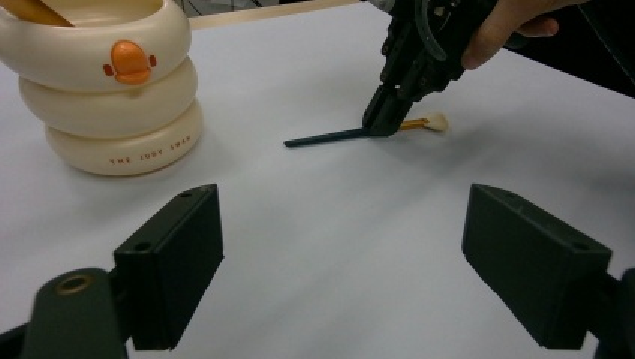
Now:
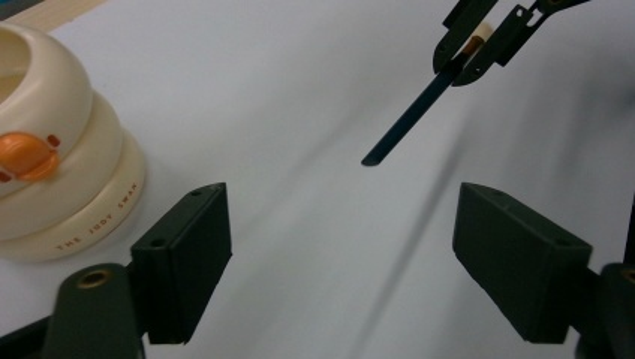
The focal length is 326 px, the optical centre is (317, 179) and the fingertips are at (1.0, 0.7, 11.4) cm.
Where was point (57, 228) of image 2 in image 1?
[116, 144]
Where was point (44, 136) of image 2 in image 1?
[148, 54]
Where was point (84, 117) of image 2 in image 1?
[177, 61]
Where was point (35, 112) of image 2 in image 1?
[148, 38]
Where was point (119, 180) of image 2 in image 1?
[178, 127]
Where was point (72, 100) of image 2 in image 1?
[175, 44]
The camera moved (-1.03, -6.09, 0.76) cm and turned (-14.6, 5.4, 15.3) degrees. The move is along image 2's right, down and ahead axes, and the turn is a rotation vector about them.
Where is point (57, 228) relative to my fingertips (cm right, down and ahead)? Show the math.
Same point in image 1: (116, 144)
Lens distortion: small
Without the rotation = (116, 144) rotated by (14.6, -5.4, -15.3) degrees = (47, 118)
Parallax in y = 118 - 228 = -110 px
Pixels from centre = 118 - 179 = -61 px
Depth = (focal length * move down - pixels from centre * move ahead) / parallax = (326 * (-6.09) - (-61) * 0.76) / (-110) = (-1985.34 - (-46.36)) / (-110) = -1938.98 / (-110) = 17.6 cm
Right of the camera ≈ -14.2 cm
Down from the camera ≈ 2.6 cm
Offset = (right, down, depth) - fingertips = (-14.2, 2.6, 17.6) - (1.0, 0.7, 11.4) = (-15.2, 1.9, 6.2) cm
Between the fingers? no
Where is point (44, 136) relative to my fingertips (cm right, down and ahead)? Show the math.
Same point in image 1: (148, 54)
Lens distortion: small
Without the rotation = (148, 54) rotated by (14.6, -5.4, -15.3) degrees = (36, 2)
Parallax in y = 2 - 136 = -134 px
Pixels from centre = 2 - 179 = -177 px
Depth = (focal length * move down - pixels from centre * move ahead) / parallax = (326 * (-6.09) - (-177) * 0.76) / (-134) = (-1985.34 - (-134.52)) / (-134) = -1850.82 / (-134) = 13.8 cm
Right of the camera ≈ -11.7 cm
Down from the camera ≈ -1.9 cm
Offset = (right, down, depth) - fingertips = (-11.7, -1.9, 13.8) - (1.0, 0.7, 11.4) = (-12.7, -2.6, 2.4) cm
Between the fingers? no
